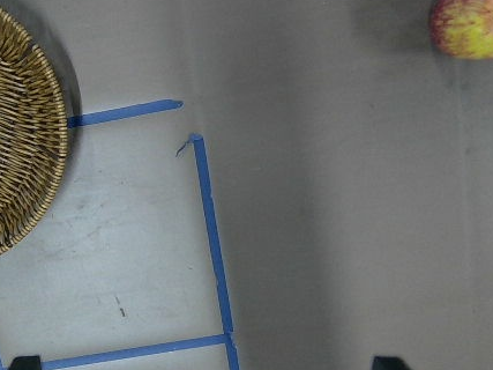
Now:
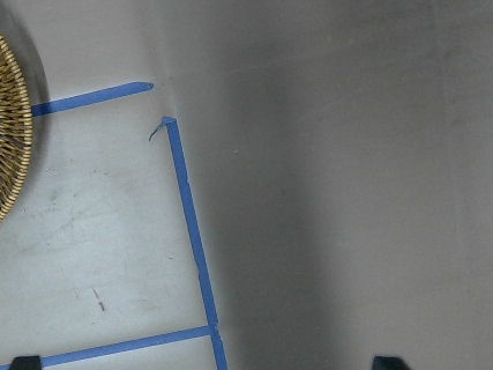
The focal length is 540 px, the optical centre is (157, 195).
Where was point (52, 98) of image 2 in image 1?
[84, 112]
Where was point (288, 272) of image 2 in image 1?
[302, 286]
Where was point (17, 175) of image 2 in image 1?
[51, 185]
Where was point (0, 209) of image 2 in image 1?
[32, 217]
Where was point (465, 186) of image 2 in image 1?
[475, 211]
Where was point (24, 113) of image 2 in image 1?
[60, 127]
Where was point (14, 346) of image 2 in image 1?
[35, 347]
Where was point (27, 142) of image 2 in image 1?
[61, 154]
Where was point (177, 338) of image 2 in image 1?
[193, 345]
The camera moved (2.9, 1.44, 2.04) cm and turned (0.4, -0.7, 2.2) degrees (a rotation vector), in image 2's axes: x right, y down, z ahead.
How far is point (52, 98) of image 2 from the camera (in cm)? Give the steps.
Match in image 1: (84, 112)
Lens distortion: small
Without the rotation = (84, 112) rotated by (-0.4, 0.7, -2.2) degrees = (88, 119)
Disparity in x = 88 - 52 = 36 px
Pixels from centre = 88 - 157 = -69 px
Depth = (focal length * move right - pixels from centre * move ahead) / disparity = (540 * 2.9 - (-69) * 2.04) / 36 = (1566 - (-140.76)) / 36 = 1706.76 / 36 = 47.4 cm
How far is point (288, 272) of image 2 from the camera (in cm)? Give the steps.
Match in image 1: (302, 286)
Lens distortion: small
Without the rotation = (302, 286) rotated by (-0.4, 0.7, -2.2) degrees = (313, 284)
Disparity in x = 313 - 288 = 25 px
Pixels from centre = 313 - 157 = 156 px
Depth = (focal length * move right - pixels from centre * move ahead) / disparity = (540 * 2.9 - 156 * 2.04) / 25 = (1566 - 318.24) / 25 = 1247.76 / 25 = 49.9 cm
